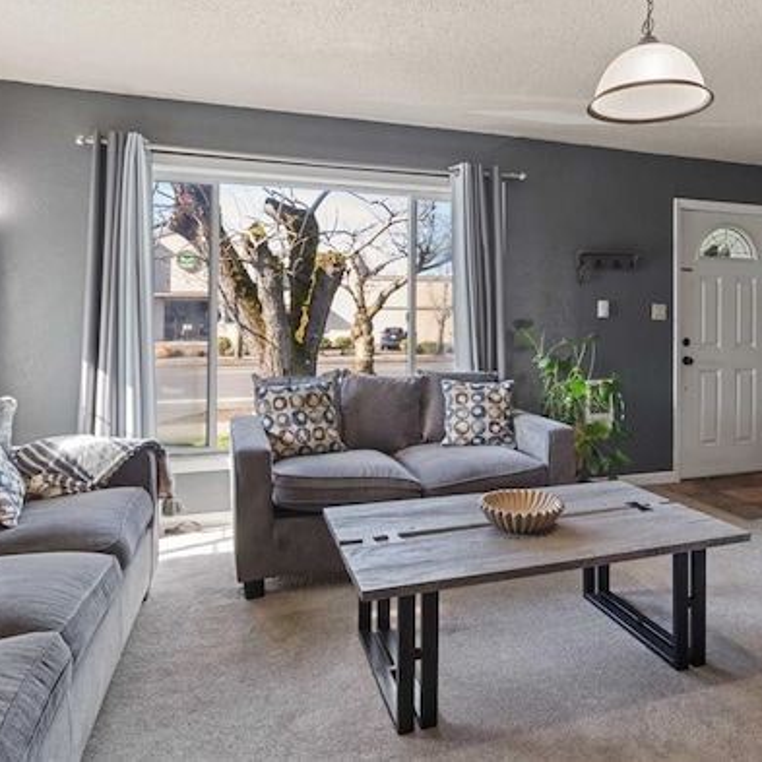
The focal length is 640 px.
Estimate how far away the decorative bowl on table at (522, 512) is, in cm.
215.4
